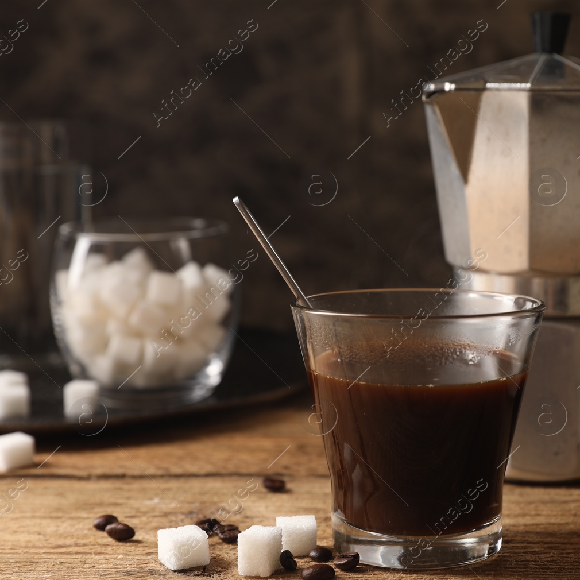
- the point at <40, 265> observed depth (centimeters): 69.6
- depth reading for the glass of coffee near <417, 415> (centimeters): 44.8
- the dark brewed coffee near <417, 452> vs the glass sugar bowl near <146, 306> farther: glass sugar bowl
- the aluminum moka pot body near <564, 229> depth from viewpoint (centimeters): 52.2
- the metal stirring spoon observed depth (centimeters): 47.5
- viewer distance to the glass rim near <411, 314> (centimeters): 49.0
